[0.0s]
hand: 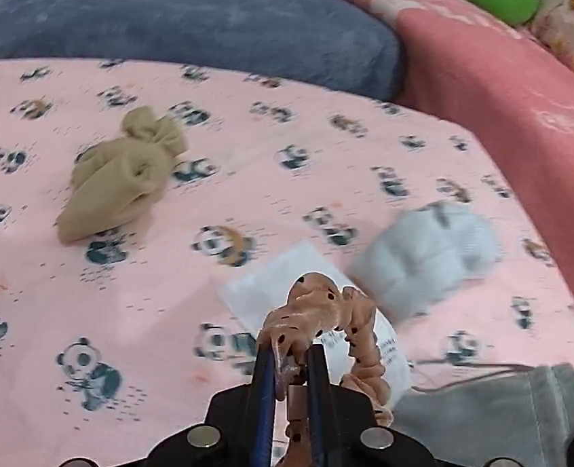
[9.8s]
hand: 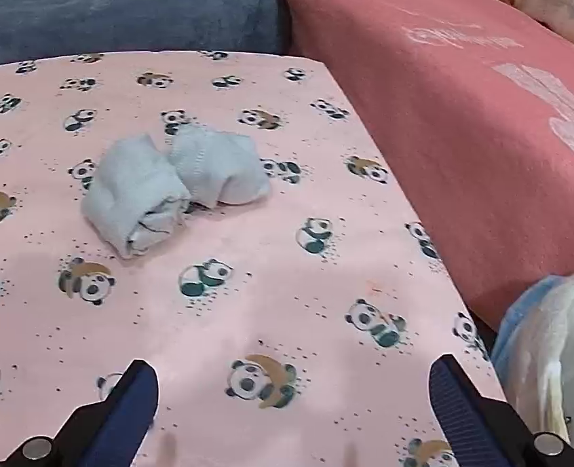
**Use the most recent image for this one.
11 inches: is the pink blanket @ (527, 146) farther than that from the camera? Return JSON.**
{"answer": true}

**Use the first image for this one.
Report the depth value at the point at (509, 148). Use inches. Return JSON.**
{"answer_in": 21.3}

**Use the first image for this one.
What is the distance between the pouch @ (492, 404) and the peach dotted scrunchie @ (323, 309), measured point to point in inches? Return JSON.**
{"answer_in": 3.4}

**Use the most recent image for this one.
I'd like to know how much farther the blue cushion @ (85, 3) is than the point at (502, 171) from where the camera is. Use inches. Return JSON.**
{"answer_in": 4.6}

